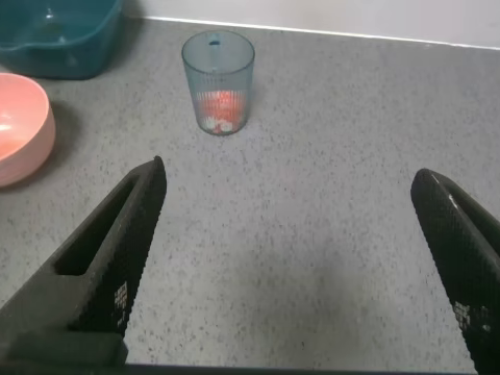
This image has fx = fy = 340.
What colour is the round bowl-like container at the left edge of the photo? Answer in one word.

Pink

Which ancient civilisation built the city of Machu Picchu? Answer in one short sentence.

The Inca built Machu Picchu.

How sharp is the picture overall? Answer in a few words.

Slightly soft but clear

Please tell me how long the cup at [218, 80] is. (in inches) No need to be exact.

5 in

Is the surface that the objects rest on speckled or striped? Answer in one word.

Speckled

teleop here, will the cup at [218, 80] fit between the pads at 6 in open? True or false?

true

